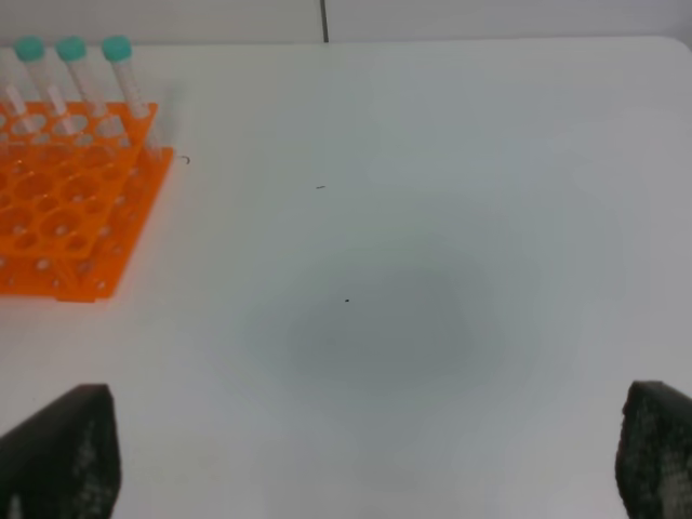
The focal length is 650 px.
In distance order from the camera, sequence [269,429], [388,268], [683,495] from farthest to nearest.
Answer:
1. [388,268]
2. [269,429]
3. [683,495]

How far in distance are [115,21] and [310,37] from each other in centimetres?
21.8

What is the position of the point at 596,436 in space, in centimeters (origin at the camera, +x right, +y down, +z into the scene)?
(15.3, 10.4, 39.8)

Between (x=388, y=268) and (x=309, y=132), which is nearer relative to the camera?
(x=388, y=268)

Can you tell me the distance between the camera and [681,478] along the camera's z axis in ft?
0.327

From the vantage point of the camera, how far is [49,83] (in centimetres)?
51.7

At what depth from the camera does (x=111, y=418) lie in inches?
4.65

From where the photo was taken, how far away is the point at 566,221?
1.714 feet

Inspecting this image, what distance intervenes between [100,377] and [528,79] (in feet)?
1.600

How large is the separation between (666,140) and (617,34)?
0.608 feet

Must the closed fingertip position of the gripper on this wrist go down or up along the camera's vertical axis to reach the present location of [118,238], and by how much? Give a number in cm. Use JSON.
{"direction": "up", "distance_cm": 5.0}

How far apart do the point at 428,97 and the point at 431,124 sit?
0.045m

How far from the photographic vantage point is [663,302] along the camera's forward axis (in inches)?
18.27

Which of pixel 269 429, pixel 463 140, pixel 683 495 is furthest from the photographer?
pixel 463 140

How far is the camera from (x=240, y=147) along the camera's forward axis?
609 mm

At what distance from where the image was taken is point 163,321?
47.4 centimetres

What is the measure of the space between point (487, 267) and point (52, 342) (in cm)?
32.0

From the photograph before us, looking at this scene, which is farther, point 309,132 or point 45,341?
point 309,132

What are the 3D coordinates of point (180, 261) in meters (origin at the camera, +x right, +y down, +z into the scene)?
(-0.129, -0.002, 0.514)

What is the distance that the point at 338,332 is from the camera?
1.508ft

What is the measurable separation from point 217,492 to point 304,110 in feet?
1.268

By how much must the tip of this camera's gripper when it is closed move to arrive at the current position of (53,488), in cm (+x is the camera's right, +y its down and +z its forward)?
(-4.7, 0.2, -2.3)

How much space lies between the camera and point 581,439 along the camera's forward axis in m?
0.397

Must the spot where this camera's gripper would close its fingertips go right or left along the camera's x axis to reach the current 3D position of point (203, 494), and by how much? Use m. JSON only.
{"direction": "left", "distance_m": 0.087}

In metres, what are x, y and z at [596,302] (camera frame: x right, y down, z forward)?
(0.180, 0.027, 0.467)

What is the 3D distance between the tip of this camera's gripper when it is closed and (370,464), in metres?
0.287

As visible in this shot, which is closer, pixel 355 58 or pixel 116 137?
pixel 116 137
